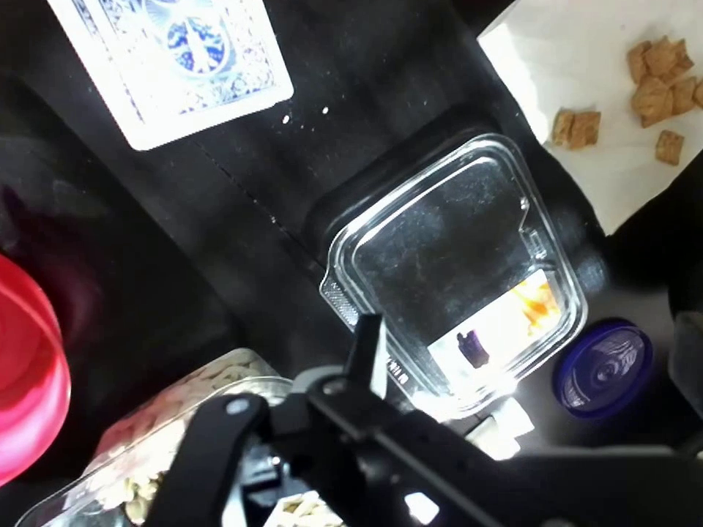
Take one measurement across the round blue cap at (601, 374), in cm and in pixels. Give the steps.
Real size ≈ 8.5 cm
Endpoints: (568, 411), (641, 331)
Size in the image = √((641 - 568)² + (411 - 331)²) = 108 px
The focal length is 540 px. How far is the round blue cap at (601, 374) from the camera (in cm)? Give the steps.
Distance = focal length × real size / size in the image = 540 × 8.5 / 108 = 42.5 cm
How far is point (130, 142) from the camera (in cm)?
22.9
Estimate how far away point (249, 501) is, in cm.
8.9
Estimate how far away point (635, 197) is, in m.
0.351
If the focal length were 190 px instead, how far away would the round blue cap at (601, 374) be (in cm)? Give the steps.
Distance = focal length × real size / size in the image = 190 × 8.5 / 108 = 15.0 cm
